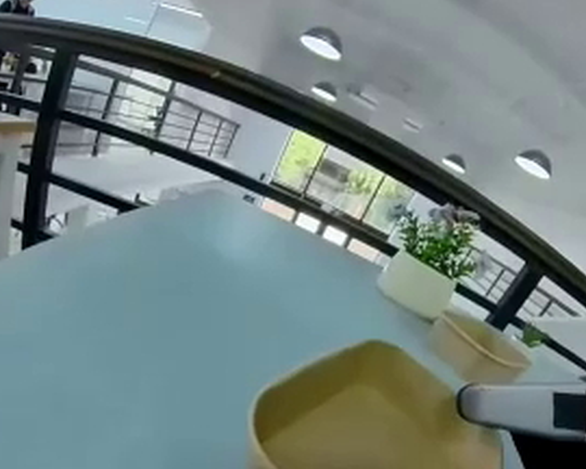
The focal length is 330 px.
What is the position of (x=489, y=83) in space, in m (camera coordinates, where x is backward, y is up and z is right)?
(-4.591, 2.456, 2.861)

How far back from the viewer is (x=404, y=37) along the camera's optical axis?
4847 mm

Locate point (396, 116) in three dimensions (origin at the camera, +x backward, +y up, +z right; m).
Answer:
(-6.173, 2.287, 1.873)

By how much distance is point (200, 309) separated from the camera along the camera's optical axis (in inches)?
9.98

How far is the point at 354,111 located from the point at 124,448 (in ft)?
22.496

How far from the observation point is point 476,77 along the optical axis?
15.291 ft

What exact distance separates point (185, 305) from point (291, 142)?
696.8 centimetres

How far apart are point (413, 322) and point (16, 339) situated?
1.480ft

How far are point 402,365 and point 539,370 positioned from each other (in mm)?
615

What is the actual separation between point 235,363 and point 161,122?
5242mm

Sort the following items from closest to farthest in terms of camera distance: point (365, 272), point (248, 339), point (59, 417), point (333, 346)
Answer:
point (59, 417) → point (248, 339) → point (333, 346) → point (365, 272)

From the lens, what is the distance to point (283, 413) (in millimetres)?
143

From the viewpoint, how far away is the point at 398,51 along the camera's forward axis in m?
5.194

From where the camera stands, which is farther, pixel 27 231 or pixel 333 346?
pixel 27 231

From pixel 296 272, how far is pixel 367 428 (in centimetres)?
27.2

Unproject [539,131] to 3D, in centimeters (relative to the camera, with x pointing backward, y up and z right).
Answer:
(-466.5, 190.9, 385.9)

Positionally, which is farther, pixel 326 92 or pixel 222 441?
pixel 326 92

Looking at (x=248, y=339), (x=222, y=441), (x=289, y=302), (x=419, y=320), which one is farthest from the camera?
(x=419, y=320)

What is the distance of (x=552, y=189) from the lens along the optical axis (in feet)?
14.912

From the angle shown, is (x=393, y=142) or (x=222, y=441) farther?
(x=393, y=142)

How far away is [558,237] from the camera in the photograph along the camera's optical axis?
4204 millimetres

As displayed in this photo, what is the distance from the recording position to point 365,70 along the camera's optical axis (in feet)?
19.036

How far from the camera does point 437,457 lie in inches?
6.65
